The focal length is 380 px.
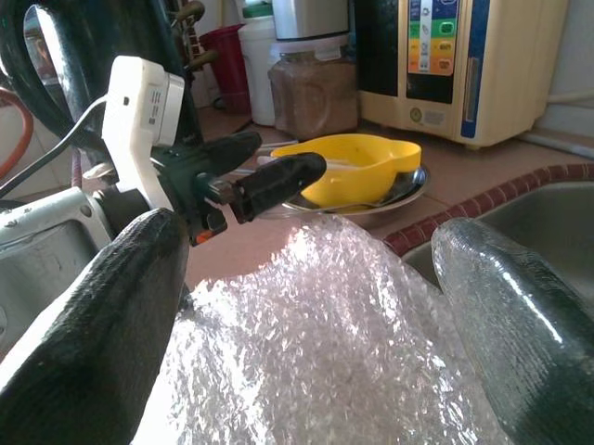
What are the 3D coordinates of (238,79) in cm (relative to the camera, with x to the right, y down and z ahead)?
(-11.1, -27.0, 72.7)

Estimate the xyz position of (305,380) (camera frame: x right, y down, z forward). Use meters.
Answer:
(0.006, 0.081, 0.183)

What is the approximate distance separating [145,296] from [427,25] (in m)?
0.46

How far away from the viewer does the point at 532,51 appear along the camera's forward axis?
39.6 centimetres

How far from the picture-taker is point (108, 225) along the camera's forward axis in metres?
0.20

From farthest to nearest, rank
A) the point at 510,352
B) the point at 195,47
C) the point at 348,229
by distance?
the point at 195,47, the point at 348,229, the point at 510,352

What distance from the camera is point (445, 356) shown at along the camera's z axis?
0.17 meters

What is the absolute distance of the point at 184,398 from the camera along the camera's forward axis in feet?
0.63

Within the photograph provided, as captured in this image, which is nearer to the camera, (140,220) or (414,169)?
(140,220)

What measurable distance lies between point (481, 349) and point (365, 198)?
264mm

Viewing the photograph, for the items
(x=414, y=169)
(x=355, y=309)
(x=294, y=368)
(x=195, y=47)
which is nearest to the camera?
(x=294, y=368)

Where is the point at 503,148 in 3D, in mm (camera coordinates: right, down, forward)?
(257, -84, 451)

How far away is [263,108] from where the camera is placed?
0.65 meters

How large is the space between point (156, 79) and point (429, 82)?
0.35 meters

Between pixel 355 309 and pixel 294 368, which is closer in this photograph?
pixel 294 368

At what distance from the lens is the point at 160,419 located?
0.614 feet

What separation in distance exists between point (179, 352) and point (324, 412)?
98 mm

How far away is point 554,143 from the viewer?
43.4cm

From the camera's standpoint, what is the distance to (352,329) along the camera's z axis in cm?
20.4

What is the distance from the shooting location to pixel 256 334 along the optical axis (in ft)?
0.71

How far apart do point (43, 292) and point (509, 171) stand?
1.420ft

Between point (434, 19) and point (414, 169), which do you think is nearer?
point (414, 169)

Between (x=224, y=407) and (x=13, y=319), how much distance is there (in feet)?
0.36
